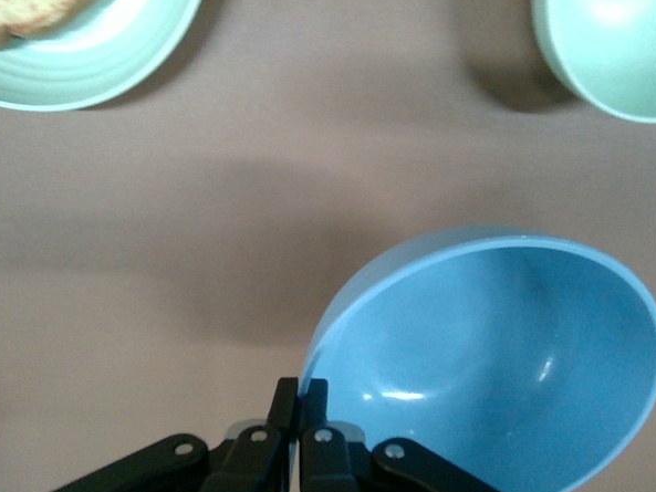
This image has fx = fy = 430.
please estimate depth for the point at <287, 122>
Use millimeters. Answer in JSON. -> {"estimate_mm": 260}
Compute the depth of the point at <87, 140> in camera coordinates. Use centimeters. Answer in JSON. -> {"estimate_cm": 25.9}
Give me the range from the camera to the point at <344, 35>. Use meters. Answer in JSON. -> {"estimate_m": 0.243}
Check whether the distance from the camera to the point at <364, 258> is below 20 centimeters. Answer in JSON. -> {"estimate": false}
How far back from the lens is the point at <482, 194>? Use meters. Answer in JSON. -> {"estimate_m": 0.281}
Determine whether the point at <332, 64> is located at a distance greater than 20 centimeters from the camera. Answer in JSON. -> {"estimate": true}
